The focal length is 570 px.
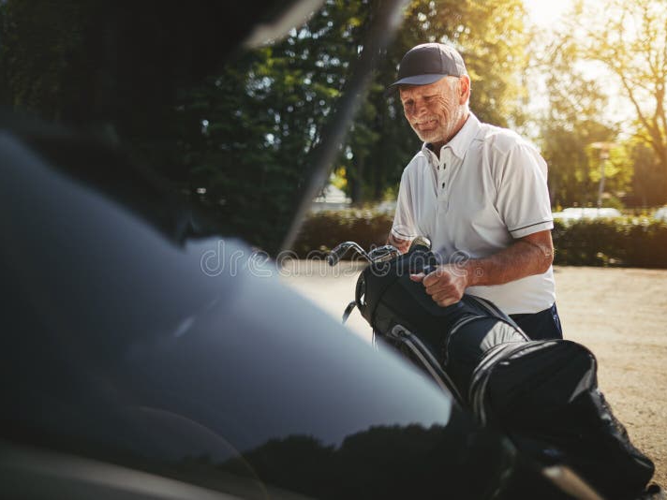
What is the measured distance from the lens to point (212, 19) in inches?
48.1

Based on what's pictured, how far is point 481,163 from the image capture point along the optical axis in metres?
1.58

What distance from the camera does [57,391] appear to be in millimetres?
484

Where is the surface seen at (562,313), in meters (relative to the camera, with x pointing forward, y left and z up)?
(6.11, -2.48, -0.68)

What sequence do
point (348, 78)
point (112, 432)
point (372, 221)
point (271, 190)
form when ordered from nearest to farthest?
point (112, 432) < point (348, 78) < point (271, 190) < point (372, 221)

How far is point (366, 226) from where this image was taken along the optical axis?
11335 mm

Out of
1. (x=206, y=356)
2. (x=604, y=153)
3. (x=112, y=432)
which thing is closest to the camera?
(x=112, y=432)

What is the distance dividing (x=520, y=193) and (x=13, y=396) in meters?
1.35

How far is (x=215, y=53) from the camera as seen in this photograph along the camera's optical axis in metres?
1.24

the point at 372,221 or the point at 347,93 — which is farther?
the point at 372,221

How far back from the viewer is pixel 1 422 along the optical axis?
1.39ft

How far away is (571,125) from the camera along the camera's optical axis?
77.9ft

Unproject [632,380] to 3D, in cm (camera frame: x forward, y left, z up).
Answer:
(379, -201, -88)

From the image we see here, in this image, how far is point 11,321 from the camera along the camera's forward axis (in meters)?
0.49

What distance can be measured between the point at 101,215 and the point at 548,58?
9483mm

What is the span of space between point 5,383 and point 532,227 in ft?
4.40

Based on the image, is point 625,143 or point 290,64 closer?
point 290,64

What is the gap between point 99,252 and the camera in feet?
2.12

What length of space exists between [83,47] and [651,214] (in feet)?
39.9

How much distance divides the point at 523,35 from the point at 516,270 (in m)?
4.99

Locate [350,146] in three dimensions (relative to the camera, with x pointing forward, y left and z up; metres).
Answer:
(13.55, -0.42, 2.47)

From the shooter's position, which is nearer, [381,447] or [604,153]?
[381,447]

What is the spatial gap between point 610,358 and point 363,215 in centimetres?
740
